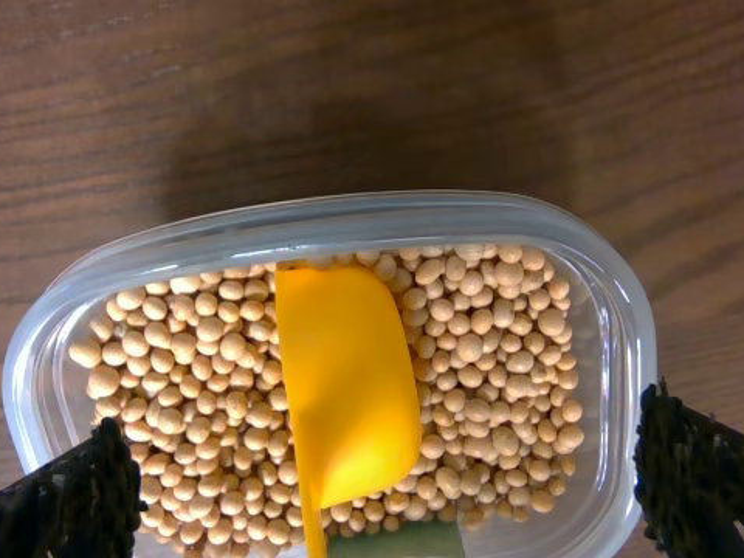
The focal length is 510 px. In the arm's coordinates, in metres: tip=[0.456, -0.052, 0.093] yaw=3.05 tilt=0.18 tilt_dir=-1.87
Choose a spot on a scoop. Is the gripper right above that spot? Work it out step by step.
Scoop: at (344, 347)
Spot straight below the gripper: (363, 374)
Gap right in the image ≈ -0.005 m
Gap up in the image ≈ 0.008 m
Image right, in the arm's axes = (cos(yaw), sin(yaw)) = (cos(3.05), sin(3.05)) = (-0.996, 0.091)
Image up, in the arm's axes = (-sin(yaw), cos(yaw)) = (-0.091, -0.996)
Move = gap right × image right + gap up × image up = -0.005 × (-0.996, 0.091) + 0.008 × (-0.091, -0.996) = (0.004, -0.008) m
New position = tip + move = (0.456, -0.052) + (0.004, -0.008) = (0.460, -0.060) m
Length of the move = √(0.004² + (-0.008)²) = 0.009 m
Lined up (within 0.02 m)? 0.009 < 0.02, so yes
